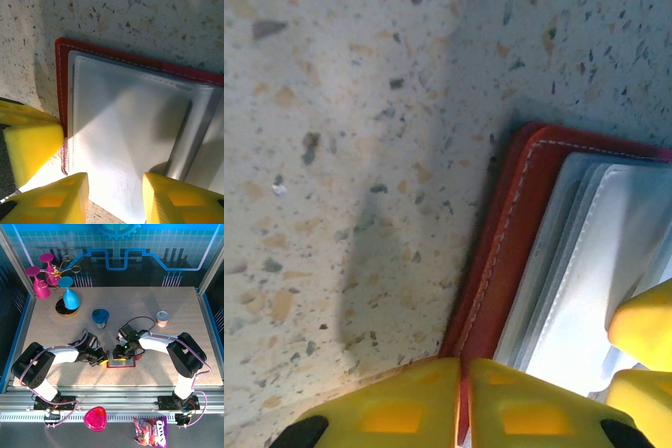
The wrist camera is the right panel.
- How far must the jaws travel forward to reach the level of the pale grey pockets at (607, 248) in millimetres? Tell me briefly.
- Looks like 23 millimetres.
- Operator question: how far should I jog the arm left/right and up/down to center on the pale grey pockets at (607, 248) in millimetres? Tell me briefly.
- Move 38 millimetres right and 24 millimetres up to align with the pale grey pockets at (607, 248).
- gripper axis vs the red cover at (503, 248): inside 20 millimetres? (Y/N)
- N.
